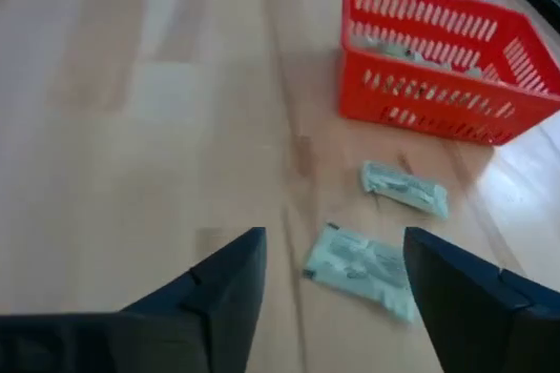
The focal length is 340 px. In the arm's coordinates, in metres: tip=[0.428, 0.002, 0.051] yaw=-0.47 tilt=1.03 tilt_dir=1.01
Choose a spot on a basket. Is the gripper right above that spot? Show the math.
Basket: pixel (451, 73)
Where the gripper would land: (313, 308)
Offset right in the picture ≈ 0.069 m
Offset up in the picture ≈ 0.117 m
Picture right, in the arm's axes = (cos(yaw), sin(yaw)) = (cos(-0.47), sin(-0.47)) = (0.892, -0.453)
Picture up, in the arm's axes = (-sin(yaw), cos(yaw)) = (0.453, 0.892)
Move = offset right × picture right + offset up × picture up = 0.069 × (0.892, -0.453) + 0.117 × (0.453, 0.892) = (0.115, 0.073) m
Goal = tip + move = (0.428, 0.002) + (0.115, 0.073) = (0.543, 0.075) m
Distance to move = √(0.115² + 0.073²) = 0.136 m
Lined up (within 0.02 m)? 0.136 ≥ 0.02, so no
